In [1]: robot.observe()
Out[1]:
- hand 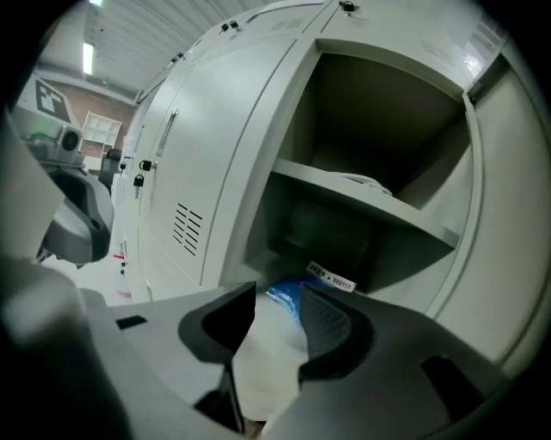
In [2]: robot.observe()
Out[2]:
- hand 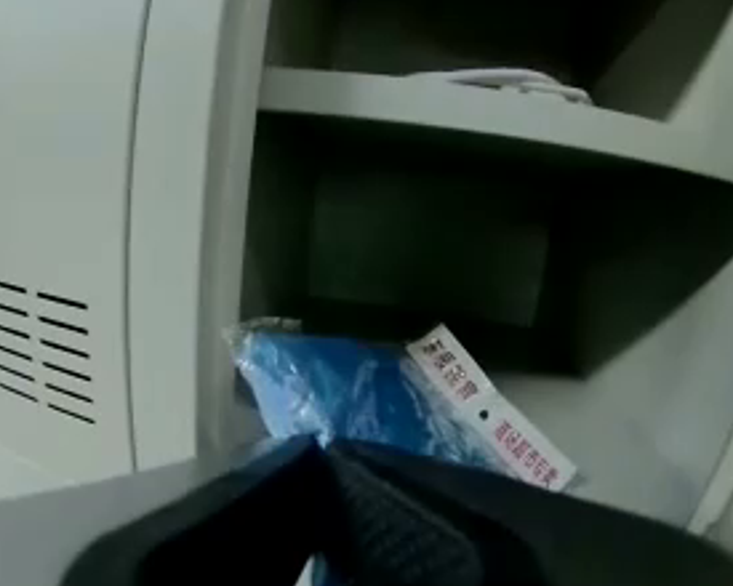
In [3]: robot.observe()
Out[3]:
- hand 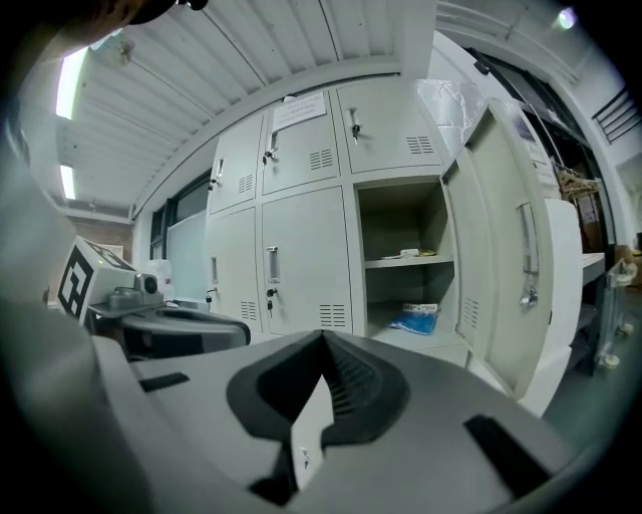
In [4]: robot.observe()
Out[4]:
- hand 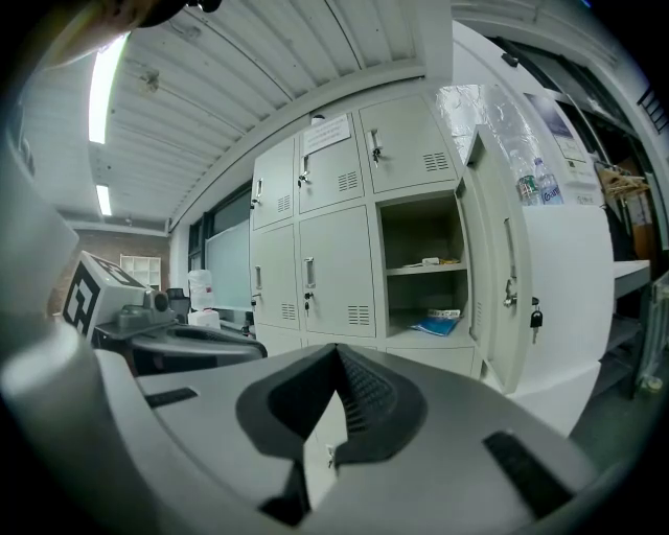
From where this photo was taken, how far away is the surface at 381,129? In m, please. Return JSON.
{"estimate_m": 0.46}

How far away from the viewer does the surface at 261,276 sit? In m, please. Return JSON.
{"estimate_m": 0.68}

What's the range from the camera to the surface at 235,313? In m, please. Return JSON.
{"estimate_m": 2.38}

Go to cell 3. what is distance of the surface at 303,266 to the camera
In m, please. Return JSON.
{"estimate_m": 0.42}

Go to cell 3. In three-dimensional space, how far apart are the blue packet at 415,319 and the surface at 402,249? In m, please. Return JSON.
{"estimate_m": 0.39}

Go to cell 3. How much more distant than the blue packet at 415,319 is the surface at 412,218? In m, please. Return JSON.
{"estimate_m": 0.27}

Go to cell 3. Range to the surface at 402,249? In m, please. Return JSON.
{"estimate_m": 0.71}

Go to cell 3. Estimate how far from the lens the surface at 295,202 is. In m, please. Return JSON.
{"estimate_m": 0.43}

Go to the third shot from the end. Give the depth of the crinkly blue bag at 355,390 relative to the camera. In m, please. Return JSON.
{"estimate_m": 0.14}

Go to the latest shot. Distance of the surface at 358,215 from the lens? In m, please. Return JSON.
{"estimate_m": 0.49}

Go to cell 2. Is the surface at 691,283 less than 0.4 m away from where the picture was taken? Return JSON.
{"estimate": true}

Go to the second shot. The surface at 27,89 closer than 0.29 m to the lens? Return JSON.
{"estimate": true}

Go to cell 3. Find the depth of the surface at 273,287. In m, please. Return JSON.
{"estimate_m": 0.44}

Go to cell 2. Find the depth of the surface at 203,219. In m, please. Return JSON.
{"estimate_m": 0.13}

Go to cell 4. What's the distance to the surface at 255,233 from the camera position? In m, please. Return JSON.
{"estimate_m": 0.71}

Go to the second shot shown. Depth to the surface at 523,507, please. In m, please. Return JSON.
{"estimate_m": 0.07}

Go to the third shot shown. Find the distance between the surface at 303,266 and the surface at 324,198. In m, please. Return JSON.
{"estimate_m": 0.20}

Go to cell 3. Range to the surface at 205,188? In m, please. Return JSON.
{"estimate_m": 1.89}

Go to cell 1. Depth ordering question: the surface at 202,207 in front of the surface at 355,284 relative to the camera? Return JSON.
{"estimate": true}

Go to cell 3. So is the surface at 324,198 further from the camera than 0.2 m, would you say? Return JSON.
{"estimate": true}

